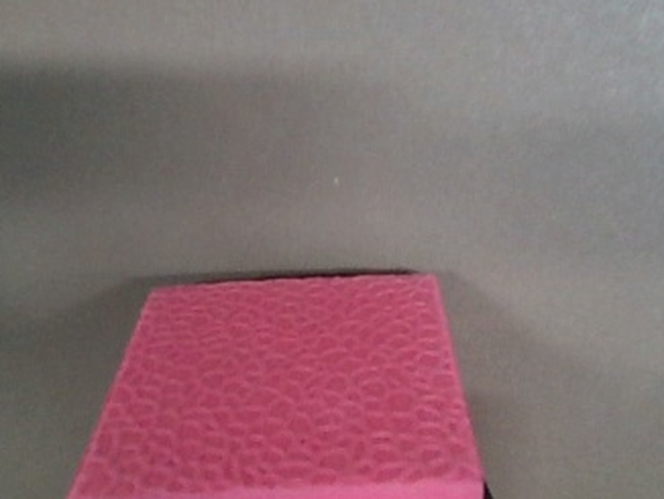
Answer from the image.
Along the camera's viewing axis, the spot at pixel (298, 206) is 17.1cm out.
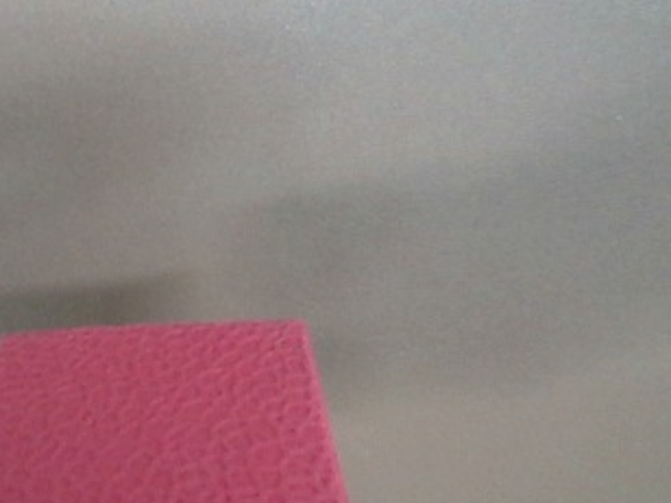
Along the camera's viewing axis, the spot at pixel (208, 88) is 21.8cm out.
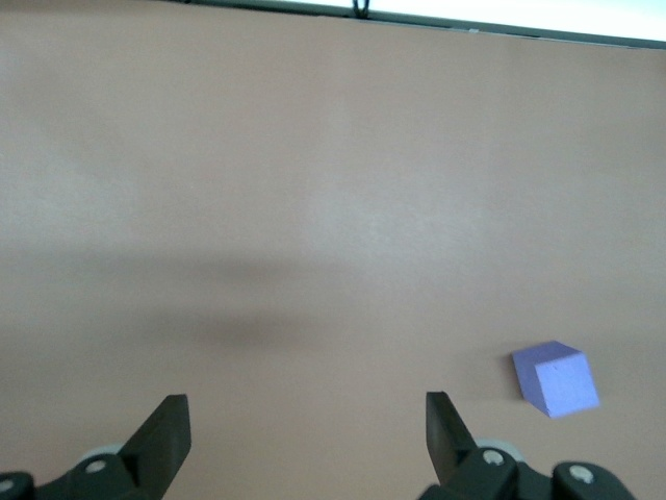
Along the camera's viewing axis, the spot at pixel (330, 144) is 48.4cm out.
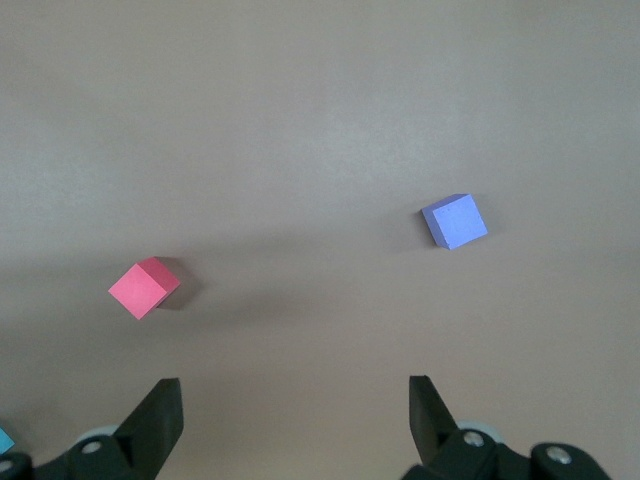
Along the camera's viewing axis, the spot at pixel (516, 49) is 55.4cm out.
